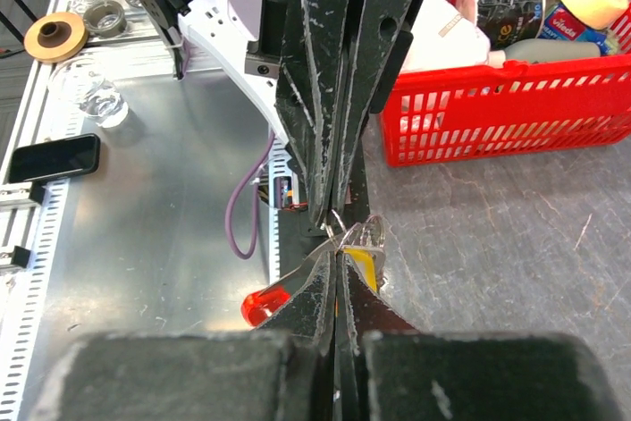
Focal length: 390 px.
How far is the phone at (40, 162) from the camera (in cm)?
65.7
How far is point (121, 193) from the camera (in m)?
0.63
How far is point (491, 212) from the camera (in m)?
0.59
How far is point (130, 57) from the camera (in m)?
0.74
